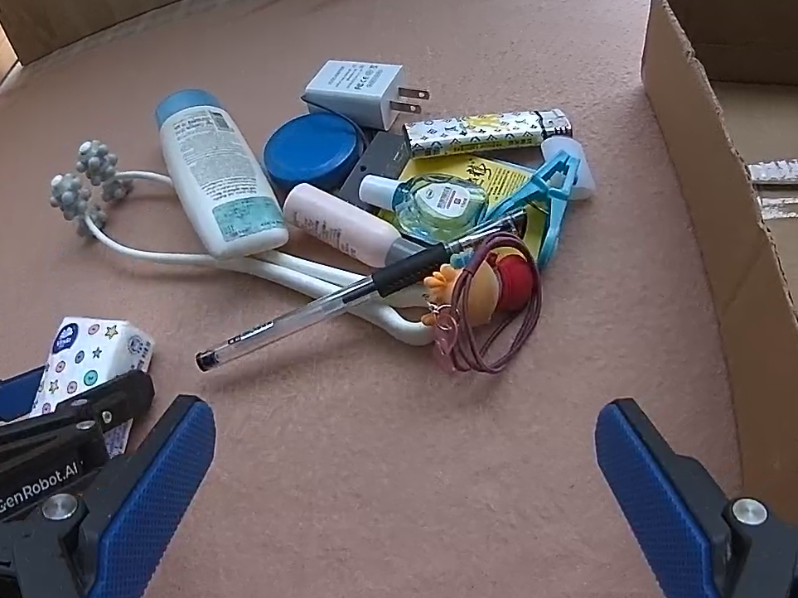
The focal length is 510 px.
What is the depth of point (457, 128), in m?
0.23
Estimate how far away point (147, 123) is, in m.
0.32
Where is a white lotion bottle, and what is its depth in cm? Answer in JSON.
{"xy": [219, 179], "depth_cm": 23.0}
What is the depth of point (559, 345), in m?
0.19
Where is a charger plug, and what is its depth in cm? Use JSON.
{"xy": [355, 92], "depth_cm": 25.5}
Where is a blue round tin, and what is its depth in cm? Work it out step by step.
Location: (314, 154)
Endpoints: (267, 175), (363, 133)
Span in pixels = sqrt((363 - 267)^2 + (175 - 133)^2) = 105 px
Real span ≈ 5.3 cm
Depth = focal length * real span / span in pixels = 510 * 5.3 / 105 = 25.7 cm
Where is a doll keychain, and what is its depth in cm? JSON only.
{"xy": [488, 291], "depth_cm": 18.5}
